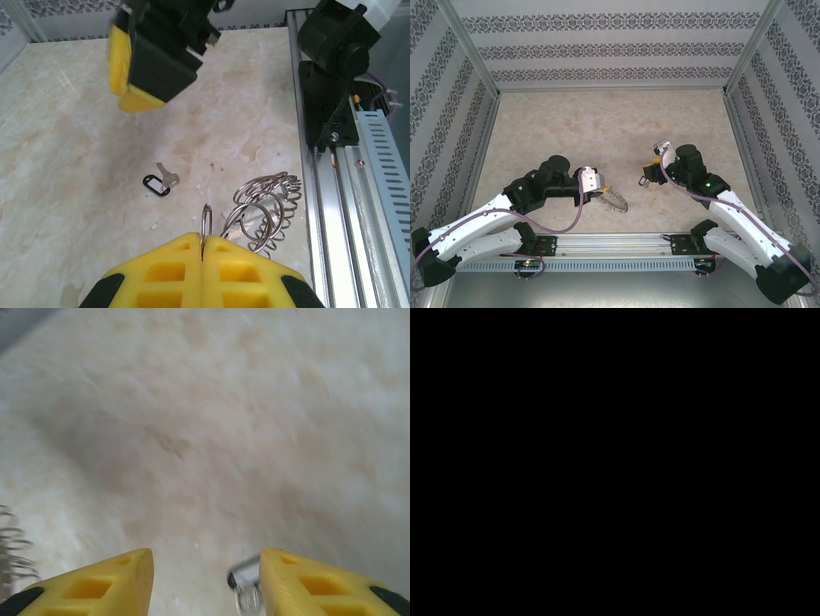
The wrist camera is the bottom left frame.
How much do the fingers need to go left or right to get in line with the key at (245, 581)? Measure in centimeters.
right: 3.7 cm
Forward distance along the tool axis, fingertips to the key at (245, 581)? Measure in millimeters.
roughly 96 mm
